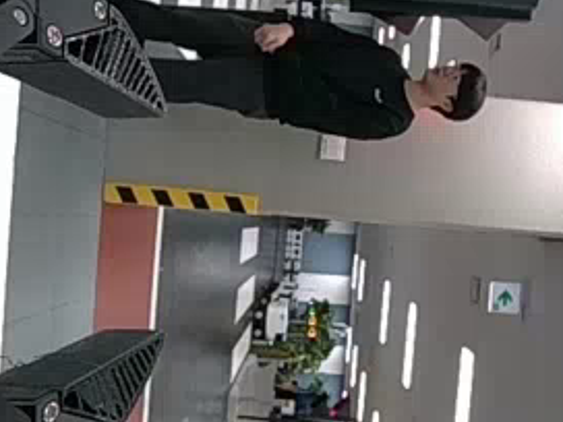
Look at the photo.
The distance from the camera to the point at 551,1 comes out to 3.12 m.
The distance from the camera to the point at 561,100 is 2.87 m.
In this image, the depth of the point at 220,377 is roughly 5.89 m.
From where the picture was taken, the point at 71,325 is about 2.16 m away.
The point at 520,160 sits 2.19 m from the camera.
